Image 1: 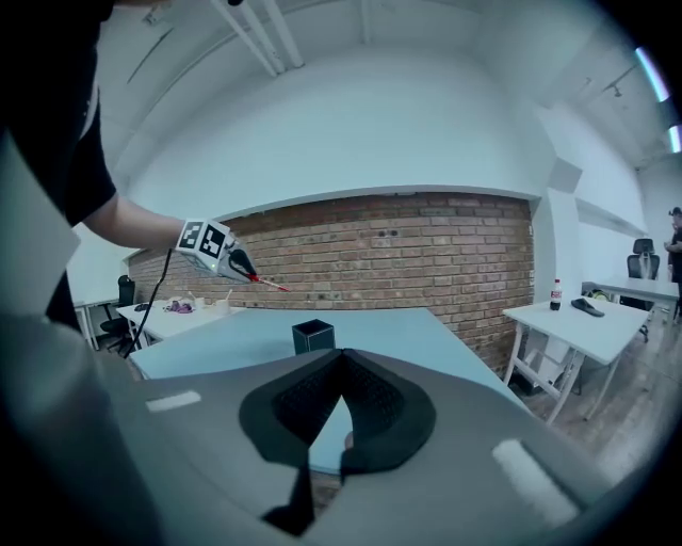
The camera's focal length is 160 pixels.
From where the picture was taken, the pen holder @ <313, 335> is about 38.2 cm away.
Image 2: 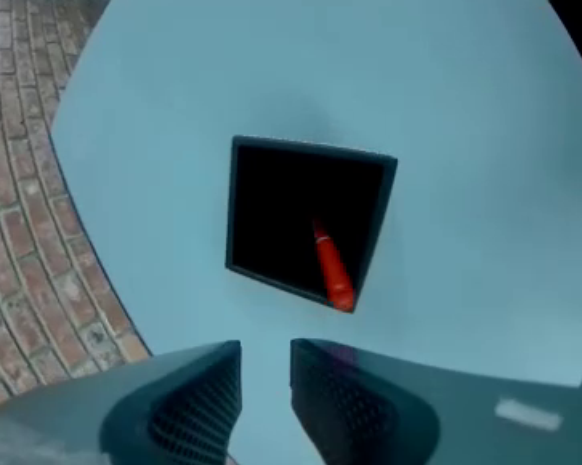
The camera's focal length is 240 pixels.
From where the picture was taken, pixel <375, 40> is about 16.0 cm away.
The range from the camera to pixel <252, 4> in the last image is 17.7 cm.
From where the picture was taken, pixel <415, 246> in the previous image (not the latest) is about 86.0 cm away.
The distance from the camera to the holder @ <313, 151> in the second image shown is 10.6 cm.
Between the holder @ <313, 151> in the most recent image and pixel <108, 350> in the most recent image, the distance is 54.2 cm.
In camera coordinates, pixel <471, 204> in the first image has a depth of 77.9 cm.
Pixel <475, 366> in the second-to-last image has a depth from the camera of 30.8 cm.
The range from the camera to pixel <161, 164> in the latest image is 28.0 cm.
